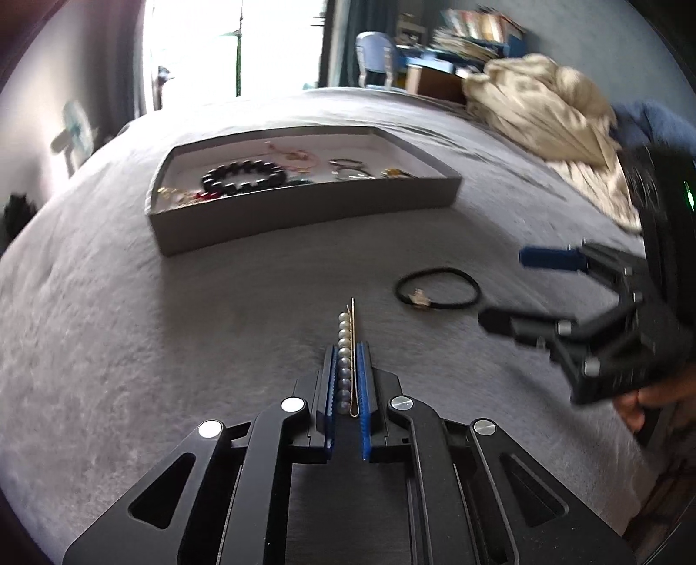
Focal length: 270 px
Question: Estimate how far from the lens the bed seen at (174, 348) is.
Answer: The depth is 11.3 cm.

Question: Estimate how far from the lens the tray seen at (305, 213) is.
Answer: The depth is 19.6 cm.

Question: Estimate how far from the lens the spot at pixel (144, 160) is.
Answer: The depth is 30.8 cm.

Question: Estimate how far from the lens the spot at pixel (326, 324) is.
Answer: The depth is 13.9 cm.

Question: Estimate how far from the lens the spot at pixel (135, 205) is.
Answer: The depth is 21.0 cm.

